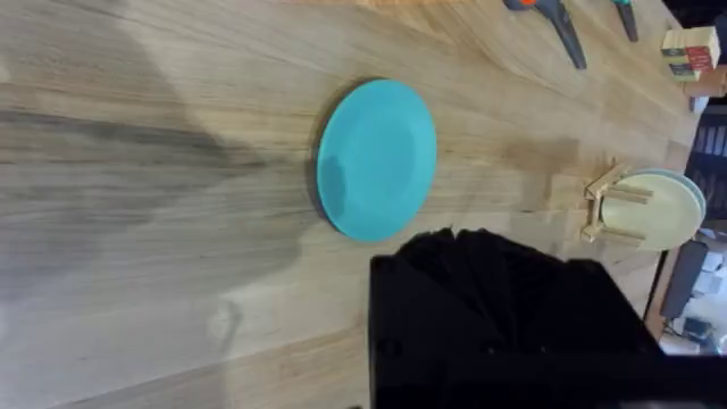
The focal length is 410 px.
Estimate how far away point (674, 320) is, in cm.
219.3
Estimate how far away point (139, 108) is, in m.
0.19
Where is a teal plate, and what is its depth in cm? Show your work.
Position in the image: (377, 151)
Edge pixels: (376, 80), (376, 240)
Size in the image = 240 − 80 = 160 px
Actual size ≈ 11.4 cm
Distance from the camera = focal length × actual size / size in the image = 410 × 11.4 / 160 = 29.2 cm
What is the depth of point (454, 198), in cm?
37.8
